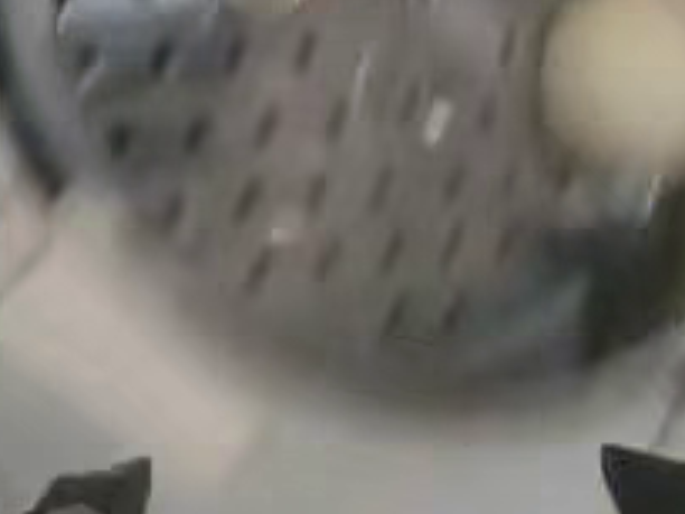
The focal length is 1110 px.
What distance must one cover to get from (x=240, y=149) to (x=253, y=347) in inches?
3.11

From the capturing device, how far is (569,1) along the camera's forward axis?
398 mm

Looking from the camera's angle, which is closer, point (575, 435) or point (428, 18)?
point (428, 18)

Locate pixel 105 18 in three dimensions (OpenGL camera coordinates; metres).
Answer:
(-0.071, 0.072, -0.330)

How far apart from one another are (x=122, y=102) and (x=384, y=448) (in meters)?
0.27

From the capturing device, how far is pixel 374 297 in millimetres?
381

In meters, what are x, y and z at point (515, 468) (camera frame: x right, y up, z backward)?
(0.091, -0.111, -0.587)

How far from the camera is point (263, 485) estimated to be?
527mm

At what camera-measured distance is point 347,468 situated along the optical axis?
0.55 meters

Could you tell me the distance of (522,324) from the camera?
39.1 cm

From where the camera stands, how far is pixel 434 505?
568 mm

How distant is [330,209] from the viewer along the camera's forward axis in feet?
1.22

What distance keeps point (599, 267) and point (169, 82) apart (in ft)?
0.58

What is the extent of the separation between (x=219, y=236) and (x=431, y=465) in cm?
25.3

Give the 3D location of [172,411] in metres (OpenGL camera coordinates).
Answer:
(-0.046, -0.041, -0.300)

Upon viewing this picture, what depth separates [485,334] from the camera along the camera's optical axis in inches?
15.27

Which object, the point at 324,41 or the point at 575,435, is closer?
the point at 324,41

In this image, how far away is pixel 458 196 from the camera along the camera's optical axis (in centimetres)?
39.1

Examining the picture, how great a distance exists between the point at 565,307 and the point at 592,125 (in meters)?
0.07

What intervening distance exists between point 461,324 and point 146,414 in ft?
0.45
